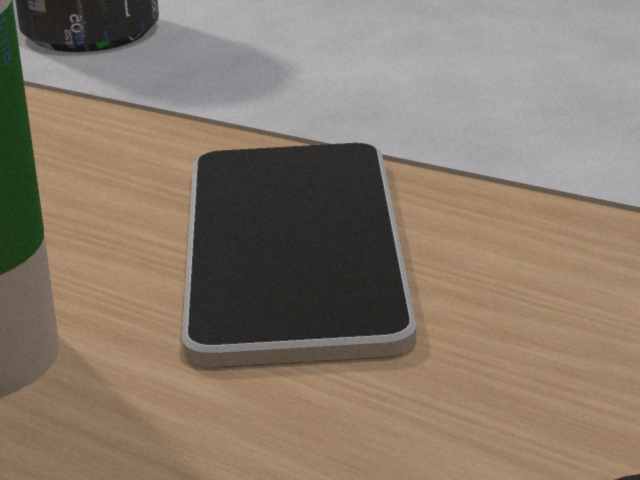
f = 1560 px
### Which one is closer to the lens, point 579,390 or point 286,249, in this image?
point 579,390

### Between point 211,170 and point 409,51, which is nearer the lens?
point 211,170

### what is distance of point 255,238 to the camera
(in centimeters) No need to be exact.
54

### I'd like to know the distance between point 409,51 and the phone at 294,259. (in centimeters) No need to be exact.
22

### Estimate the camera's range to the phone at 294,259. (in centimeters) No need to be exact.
52

